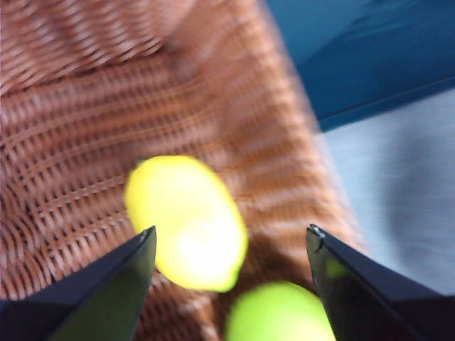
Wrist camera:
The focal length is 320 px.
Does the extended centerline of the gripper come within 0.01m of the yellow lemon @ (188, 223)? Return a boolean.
False
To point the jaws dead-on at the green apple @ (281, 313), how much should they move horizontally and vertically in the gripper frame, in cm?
It's 2.4cm to the right and 5.3cm down.
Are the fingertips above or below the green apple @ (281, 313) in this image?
In the image, the fingertips are above the green apple @ (281, 313).
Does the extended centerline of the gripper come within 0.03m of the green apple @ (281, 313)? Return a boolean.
False
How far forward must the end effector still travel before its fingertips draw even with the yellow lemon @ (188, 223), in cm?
The yellow lemon @ (188, 223) is 2.6cm ahead.
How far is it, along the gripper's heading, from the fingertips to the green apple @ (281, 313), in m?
Still 0.012m.
